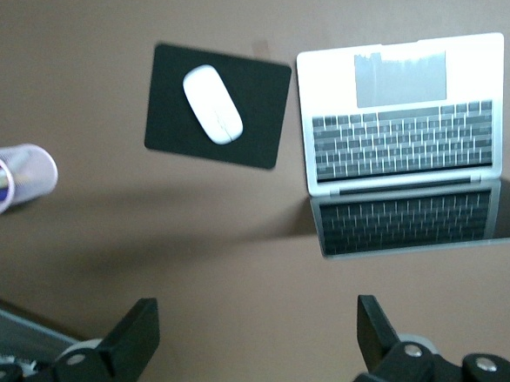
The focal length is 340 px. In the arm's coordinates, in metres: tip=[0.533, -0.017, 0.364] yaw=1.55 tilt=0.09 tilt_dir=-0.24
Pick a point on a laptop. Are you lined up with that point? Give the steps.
Laptop: pixel (400, 112)
Going straight down, the gripper lands at: (279, 174)
Error right in the image ≈ 0.184 m
Error up in the image ≈ 0.092 m
Image right, in the arm's axes = (cos(yaw), sin(yaw)) = (cos(1.55), sin(1.55)) = (0.021, 1.000)
Image up, in the arm's axes = (-sin(yaw), cos(yaw)) = (-1.000, 0.021)
Move = error right · image right + error up · image up = 0.184 · (0.021, 1.000) + 0.092 · (-1.000, 0.021) = (-0.088, 0.186) m
Target = tip + move = (0.533, -0.017) + (-0.088, 0.186) = (0.445, 0.169) m
Distance to move = √((-0.088)² + 0.186²) = 0.206 m
Lined up (within 0.02 m)? 0.206 ≥ 0.02, so no
